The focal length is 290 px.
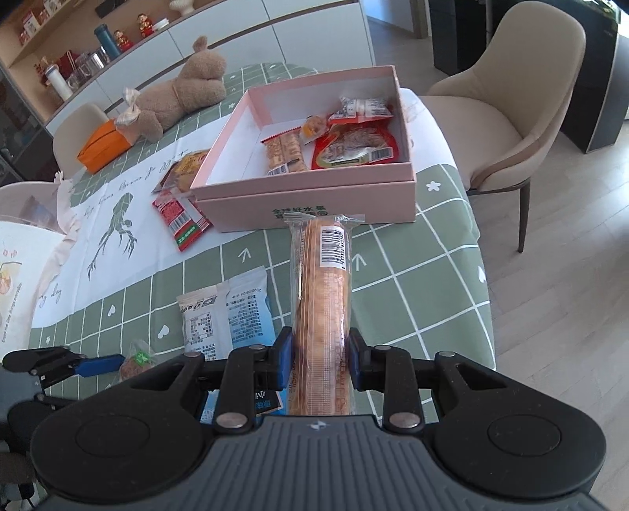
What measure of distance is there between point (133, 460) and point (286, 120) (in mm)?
417

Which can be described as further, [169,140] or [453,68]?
[453,68]

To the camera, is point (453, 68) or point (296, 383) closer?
point (296, 383)

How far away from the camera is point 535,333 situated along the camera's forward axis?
822 mm

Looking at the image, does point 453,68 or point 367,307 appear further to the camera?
point 453,68

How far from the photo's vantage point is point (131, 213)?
38.1 centimetres

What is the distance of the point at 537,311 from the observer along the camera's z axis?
0.856m

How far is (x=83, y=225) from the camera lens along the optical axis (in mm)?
426

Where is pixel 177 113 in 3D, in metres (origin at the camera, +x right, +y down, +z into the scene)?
(-0.277, -0.299, 0.480)

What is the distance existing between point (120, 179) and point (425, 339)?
57.5 centimetres

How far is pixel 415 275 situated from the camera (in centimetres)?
22.4

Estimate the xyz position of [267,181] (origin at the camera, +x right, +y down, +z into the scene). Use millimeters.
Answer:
(-40, -66, 229)

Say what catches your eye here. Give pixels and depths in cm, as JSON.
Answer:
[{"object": "long wrapped bread stick", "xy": [322, 283], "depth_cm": 13.2}, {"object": "beige chair", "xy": [511, 118], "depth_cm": 71.9}, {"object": "pink box", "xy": [315, 197], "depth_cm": 23.4}]

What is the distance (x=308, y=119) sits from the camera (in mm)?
333

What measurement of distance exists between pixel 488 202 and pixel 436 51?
1.465 metres

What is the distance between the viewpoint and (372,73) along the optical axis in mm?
298

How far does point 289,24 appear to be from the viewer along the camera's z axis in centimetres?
97.7

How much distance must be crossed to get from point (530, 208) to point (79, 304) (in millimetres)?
1545
